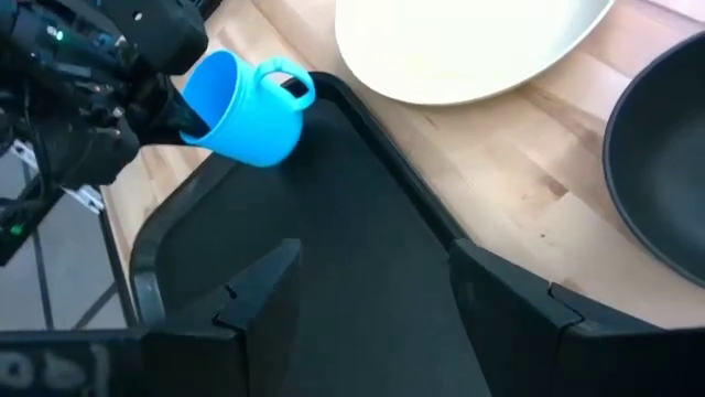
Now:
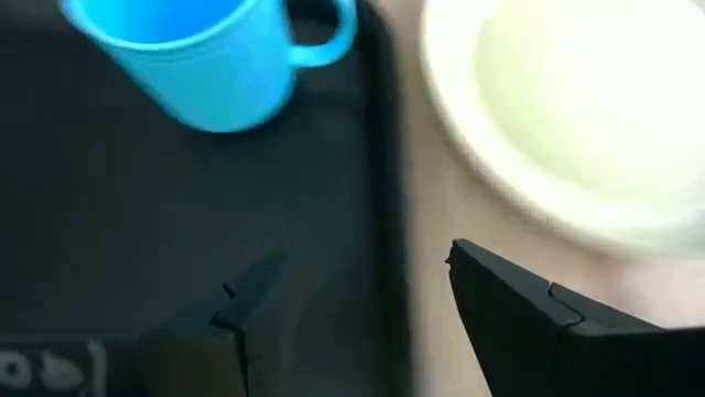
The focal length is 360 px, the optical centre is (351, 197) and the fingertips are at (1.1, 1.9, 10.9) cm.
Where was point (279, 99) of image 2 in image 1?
[296, 133]
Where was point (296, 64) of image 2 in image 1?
[297, 109]
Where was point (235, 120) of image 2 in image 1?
[281, 155]
